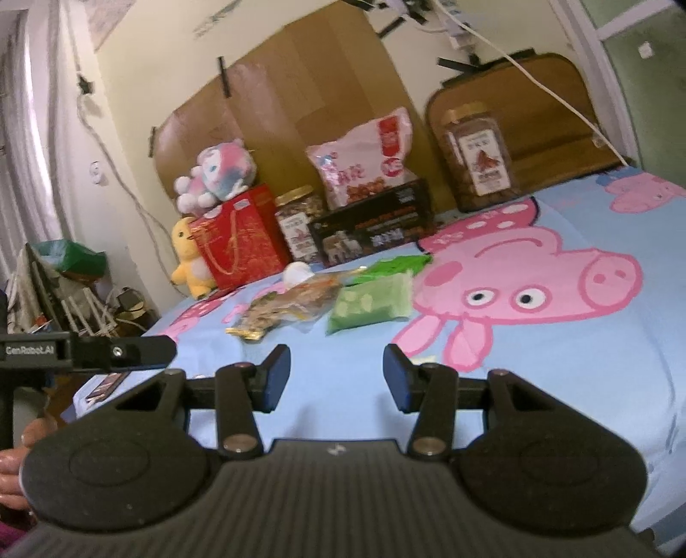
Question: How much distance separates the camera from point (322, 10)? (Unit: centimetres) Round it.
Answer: 54

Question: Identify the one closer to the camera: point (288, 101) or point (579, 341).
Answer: point (579, 341)

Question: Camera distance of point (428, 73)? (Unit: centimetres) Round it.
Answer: 55

